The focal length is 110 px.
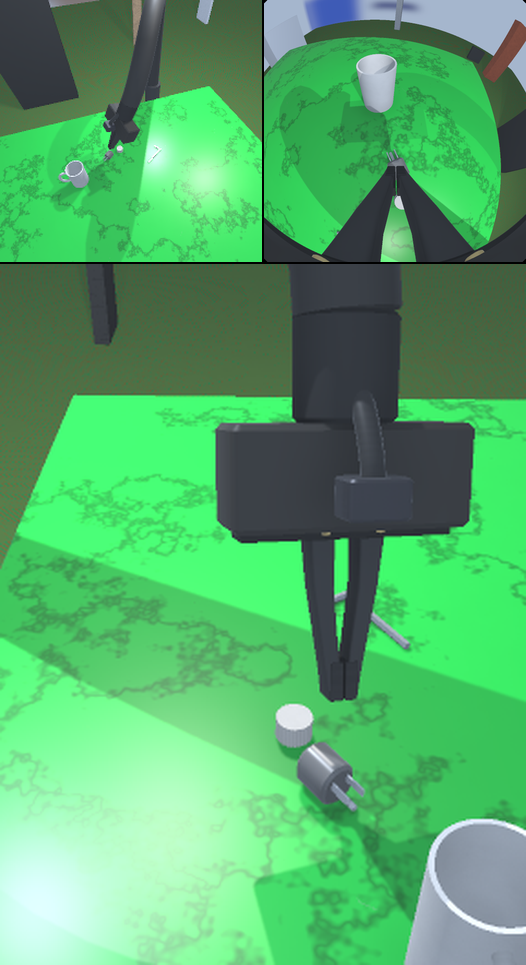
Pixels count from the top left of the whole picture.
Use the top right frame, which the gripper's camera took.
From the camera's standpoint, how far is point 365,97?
199 millimetres

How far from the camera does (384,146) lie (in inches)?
8.19

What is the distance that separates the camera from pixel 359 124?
0.728ft

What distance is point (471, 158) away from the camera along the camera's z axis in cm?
21.0

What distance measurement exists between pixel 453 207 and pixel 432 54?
499 mm

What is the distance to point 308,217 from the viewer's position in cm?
13.3

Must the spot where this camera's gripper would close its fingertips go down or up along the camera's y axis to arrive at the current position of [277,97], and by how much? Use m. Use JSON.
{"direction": "up", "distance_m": 0.167}

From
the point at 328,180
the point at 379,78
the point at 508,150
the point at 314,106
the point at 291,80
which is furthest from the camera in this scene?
the point at 508,150

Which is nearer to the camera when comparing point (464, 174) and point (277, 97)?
point (464, 174)

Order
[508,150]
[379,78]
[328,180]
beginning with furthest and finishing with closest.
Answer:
[508,150] → [328,180] → [379,78]

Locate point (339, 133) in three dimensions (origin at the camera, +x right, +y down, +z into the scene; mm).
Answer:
(-112, 5, 211)

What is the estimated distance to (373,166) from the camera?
0.192m

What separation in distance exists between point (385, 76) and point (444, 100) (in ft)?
0.592

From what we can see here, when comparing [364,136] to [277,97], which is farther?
[277,97]

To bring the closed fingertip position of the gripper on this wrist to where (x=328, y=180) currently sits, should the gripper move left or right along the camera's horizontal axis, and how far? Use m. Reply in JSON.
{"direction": "left", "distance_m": 0.125}

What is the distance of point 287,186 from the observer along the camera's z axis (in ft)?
0.490

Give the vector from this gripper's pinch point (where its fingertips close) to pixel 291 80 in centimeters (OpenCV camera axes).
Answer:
(-38.9, -23.8, 15.5)

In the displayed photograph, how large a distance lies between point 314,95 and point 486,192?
50.2cm

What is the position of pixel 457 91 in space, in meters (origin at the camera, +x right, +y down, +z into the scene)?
(0.184, -0.117, 0.287)

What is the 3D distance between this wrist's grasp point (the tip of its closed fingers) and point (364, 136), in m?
0.119

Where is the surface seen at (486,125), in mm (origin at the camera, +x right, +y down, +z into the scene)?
(258, -14, 249)

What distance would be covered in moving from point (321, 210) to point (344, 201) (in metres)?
0.060

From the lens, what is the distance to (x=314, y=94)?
0.247 metres

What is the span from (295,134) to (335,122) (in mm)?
117

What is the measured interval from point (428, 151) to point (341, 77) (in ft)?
0.973

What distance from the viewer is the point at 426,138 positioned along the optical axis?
0.221 m

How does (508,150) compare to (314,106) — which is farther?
(508,150)
